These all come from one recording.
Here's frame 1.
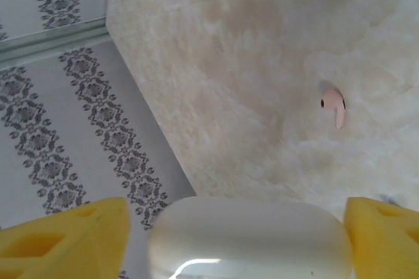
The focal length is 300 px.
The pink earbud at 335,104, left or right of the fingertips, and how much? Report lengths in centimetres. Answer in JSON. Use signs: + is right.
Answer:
{"right_cm": 7.5}
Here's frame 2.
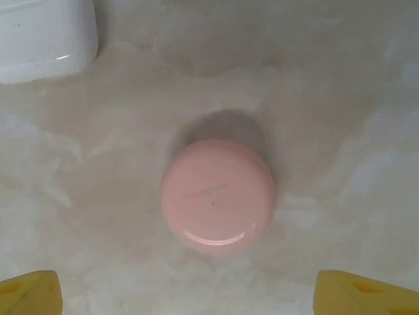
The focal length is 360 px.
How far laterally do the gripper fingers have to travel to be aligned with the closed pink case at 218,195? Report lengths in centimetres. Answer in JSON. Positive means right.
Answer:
{"right_cm": 1.3}
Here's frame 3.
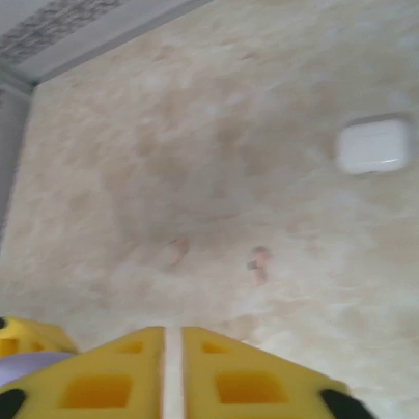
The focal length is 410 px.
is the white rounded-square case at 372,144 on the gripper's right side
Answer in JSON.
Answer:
{"answer": true}
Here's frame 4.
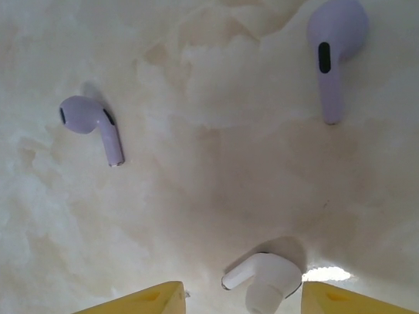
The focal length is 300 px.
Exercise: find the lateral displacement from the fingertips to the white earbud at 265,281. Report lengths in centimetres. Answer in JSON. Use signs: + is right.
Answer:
{"right_cm": 0.8}
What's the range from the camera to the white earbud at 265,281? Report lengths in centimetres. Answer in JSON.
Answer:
{"answer_cm": 10.9}
